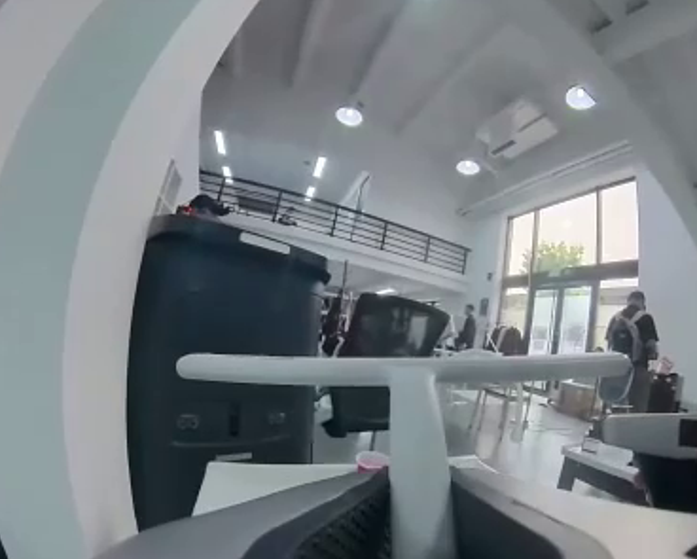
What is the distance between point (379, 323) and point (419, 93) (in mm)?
5344

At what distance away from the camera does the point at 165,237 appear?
2.160ft

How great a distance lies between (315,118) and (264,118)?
3.320 feet

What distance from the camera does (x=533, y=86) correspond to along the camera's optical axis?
12.539 ft

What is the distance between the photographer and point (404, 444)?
0.09 m

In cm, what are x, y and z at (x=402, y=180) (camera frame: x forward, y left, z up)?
(648.5, -118.1, 230.9)

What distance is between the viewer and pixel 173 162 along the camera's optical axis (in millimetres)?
2163

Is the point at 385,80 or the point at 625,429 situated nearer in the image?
the point at 625,429

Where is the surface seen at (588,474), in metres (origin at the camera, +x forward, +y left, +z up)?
(0.667, -0.869, -0.721)

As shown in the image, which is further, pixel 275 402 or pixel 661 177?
pixel 661 177

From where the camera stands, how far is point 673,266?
8.071 ft

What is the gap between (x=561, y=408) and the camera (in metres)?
3.25

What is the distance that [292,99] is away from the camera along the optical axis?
535.7 cm

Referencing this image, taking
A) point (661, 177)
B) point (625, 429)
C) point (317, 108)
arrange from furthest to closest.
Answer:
1. point (317, 108)
2. point (661, 177)
3. point (625, 429)

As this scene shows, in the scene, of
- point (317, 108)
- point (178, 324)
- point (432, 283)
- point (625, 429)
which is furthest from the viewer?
point (432, 283)

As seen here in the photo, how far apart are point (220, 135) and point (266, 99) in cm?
117.8

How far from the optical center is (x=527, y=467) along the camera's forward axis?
1761 mm

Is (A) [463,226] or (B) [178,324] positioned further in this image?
(A) [463,226]

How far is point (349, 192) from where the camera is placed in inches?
264.10

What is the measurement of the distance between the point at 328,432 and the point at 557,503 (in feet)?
3.93

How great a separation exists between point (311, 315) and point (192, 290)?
344mm

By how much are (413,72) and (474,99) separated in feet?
3.88

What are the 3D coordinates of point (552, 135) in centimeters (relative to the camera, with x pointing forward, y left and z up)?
(436.8, -367.1, 292.4)
